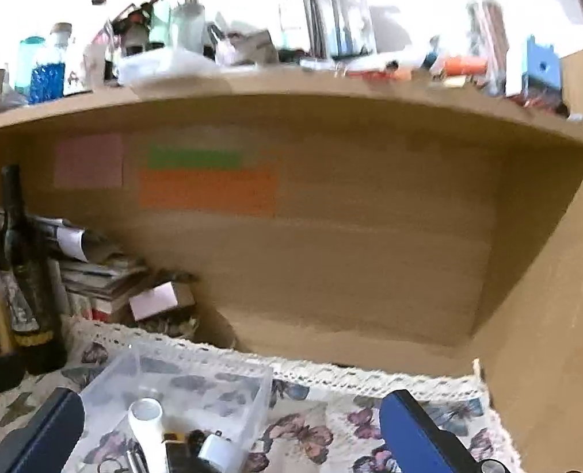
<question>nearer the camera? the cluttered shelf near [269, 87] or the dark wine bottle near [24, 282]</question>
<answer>The cluttered shelf</answer>
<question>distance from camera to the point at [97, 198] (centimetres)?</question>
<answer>51.0 centimeters</answer>
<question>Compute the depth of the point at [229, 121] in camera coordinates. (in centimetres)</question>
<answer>45.2 centimeters</answer>
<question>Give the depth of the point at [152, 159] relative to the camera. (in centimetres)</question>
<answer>48.8 centimeters</answer>
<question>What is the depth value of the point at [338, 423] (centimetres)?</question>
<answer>36.0 centimeters</answer>
